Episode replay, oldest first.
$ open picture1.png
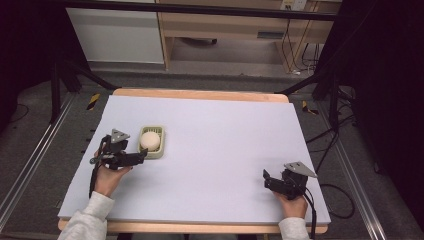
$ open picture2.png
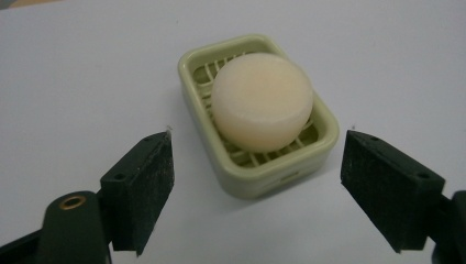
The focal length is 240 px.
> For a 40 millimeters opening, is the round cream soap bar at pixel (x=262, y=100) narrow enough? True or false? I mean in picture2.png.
False
